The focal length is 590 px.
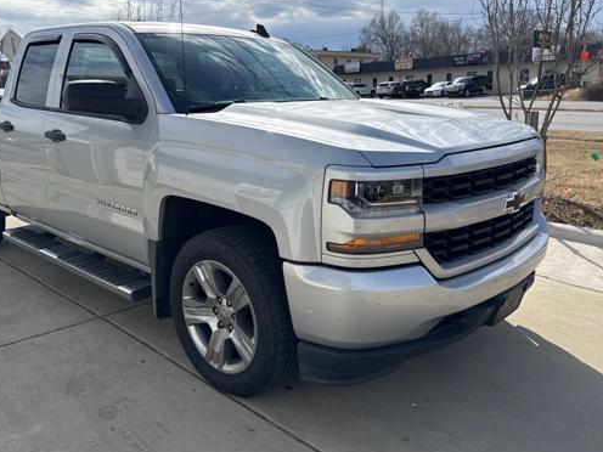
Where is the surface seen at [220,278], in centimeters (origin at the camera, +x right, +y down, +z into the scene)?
(-42, 27, 306)

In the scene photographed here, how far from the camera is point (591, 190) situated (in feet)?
26.2

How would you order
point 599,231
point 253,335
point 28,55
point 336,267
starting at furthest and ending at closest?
point 599,231, point 28,55, point 253,335, point 336,267

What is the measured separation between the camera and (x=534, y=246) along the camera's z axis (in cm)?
327

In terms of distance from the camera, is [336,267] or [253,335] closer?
[336,267]

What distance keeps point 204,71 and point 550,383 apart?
2.72 m

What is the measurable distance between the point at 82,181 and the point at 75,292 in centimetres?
127

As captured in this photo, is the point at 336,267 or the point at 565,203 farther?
the point at 565,203

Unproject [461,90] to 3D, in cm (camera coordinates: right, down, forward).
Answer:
(1393, -1182, 5148)

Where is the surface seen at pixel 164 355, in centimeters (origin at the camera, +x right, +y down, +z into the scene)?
(-84, 80, 364)

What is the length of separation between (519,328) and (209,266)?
227 cm

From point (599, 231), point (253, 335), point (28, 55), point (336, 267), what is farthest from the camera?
point (599, 231)

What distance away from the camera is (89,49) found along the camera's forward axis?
3846mm

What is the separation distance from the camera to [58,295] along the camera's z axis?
459 cm

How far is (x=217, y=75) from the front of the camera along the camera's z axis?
3576 mm

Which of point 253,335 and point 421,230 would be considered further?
point 253,335

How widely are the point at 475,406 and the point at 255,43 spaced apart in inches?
111

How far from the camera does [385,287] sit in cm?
243

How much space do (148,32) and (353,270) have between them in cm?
216

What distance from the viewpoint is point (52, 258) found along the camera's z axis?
13.9 feet

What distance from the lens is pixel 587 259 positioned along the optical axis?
550cm

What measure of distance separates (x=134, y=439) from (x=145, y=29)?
7.89 feet

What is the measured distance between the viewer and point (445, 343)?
271 centimetres
